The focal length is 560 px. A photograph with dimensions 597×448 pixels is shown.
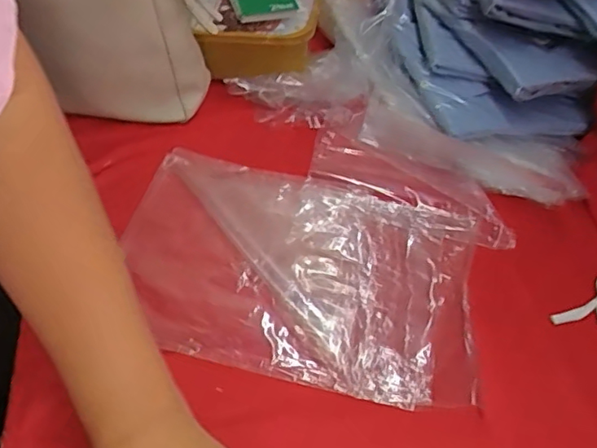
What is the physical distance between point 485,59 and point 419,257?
0.289m

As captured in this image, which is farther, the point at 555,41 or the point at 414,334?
the point at 555,41

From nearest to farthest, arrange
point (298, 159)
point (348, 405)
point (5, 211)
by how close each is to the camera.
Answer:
point (5, 211)
point (348, 405)
point (298, 159)

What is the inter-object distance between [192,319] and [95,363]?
0.577 ft

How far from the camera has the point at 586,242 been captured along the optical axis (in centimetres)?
61.3

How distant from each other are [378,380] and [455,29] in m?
0.480

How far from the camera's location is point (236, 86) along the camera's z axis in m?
0.702

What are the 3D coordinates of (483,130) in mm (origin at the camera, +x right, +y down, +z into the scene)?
(222, -112, 676)

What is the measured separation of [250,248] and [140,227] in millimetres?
121

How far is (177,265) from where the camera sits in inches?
21.57

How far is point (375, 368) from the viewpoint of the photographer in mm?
493

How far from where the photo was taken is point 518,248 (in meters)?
0.607

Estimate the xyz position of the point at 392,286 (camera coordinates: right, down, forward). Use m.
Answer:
(0.093, 0.062, 0.557)

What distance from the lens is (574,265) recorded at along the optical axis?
0.590m

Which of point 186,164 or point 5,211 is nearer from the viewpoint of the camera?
point 5,211

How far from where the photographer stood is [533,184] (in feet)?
2.063

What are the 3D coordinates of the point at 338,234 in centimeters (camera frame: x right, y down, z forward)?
(4.2, 1.1, 59.8)

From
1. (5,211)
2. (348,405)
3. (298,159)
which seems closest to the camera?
(5,211)

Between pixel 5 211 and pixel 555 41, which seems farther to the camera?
pixel 555 41

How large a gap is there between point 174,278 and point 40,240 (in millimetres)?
226

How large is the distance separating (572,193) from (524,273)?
0.430 feet

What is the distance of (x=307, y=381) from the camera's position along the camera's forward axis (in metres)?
0.485

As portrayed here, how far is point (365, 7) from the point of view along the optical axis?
0.910 metres
